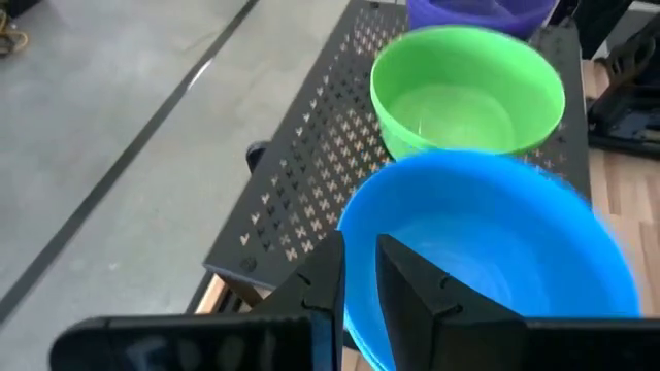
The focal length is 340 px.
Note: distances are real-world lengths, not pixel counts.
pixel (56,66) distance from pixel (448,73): 2.6 m.
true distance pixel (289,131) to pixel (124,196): 1.5 m.
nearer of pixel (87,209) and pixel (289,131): Pixel (289,131).
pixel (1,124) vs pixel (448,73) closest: Pixel (448,73).
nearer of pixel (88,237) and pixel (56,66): Pixel (88,237).
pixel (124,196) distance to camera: 1.5 m.
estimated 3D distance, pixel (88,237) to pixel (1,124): 1.0 m.
